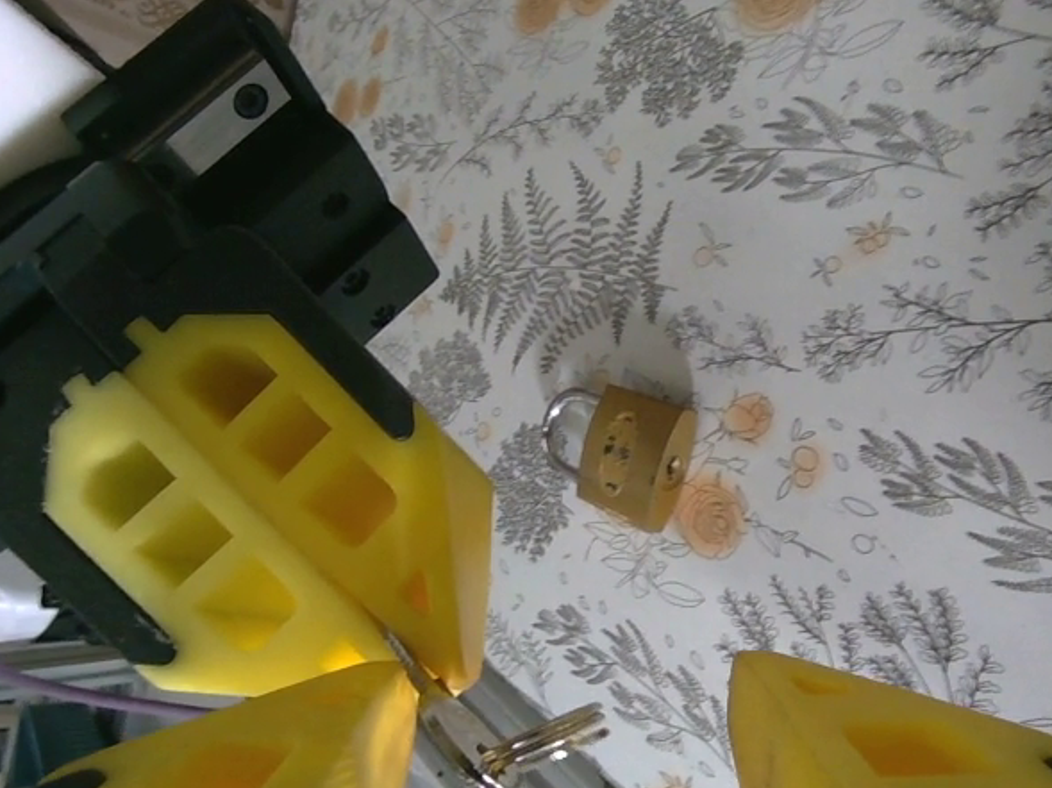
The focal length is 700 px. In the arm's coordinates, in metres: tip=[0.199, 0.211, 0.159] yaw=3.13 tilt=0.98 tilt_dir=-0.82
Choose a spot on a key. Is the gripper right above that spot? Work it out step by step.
Key: at (434, 706)
Going straight down, the gripper lands at: (943, 618)
Gap right in the picture ≈ -0.013 m
Gap up in the picture ≈ -0.002 m
Picture right, in the arm's axes = (cos(yaw), sin(yaw)) = (cos(3.13), sin(3.13)) = (-1.000, 0.012)
Picture up, in the arm's axes = (-sin(yaw), cos(yaw)) = (-0.012, -1.000)
Move = gap right × picture right + gap up × picture up = -0.013 × (-1.000, 0.012) + (-0.002) × (-0.012, -1.000) = (0.013, 0.002) m
Goal = tip + move = (0.199, 0.211) + (0.013, 0.002) = (0.212, 0.213) m
Length of the move = √(0.013² + 0.002²) = 0.013 m
Lined up (within 0.02 m)? 0.013 < 0.02, so yes
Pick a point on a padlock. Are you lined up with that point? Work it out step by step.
Padlock: at (631, 458)
Going straight down, the gripper lands at: (943, 618)
Gap right in the picture ≈ -0.095 m
Gap up in the picture ≈ 0.055 m
Picture right, in the arm's axes = (cos(yaw), sin(yaw)) = (cos(3.13), sin(3.13)) = (-1.000, 0.012)
Picture up, in the arm's axes = (-sin(yaw), cos(yaw)) = (-0.012, -1.000)
Move = gap right × picture right + gap up × picture up = -0.095 × (-1.000, 0.012) + 0.055 × (-0.012, -1.000) = (0.094, -0.056) m
Goal = tip + move = (0.199, 0.211) + (0.094, -0.056) = (0.293, 0.155) m
Length of the move = √(0.094² + (-0.056)²) = 0.109 m
Lined up (within 0.02 m)? 0.109 ≥ 0.02, so no
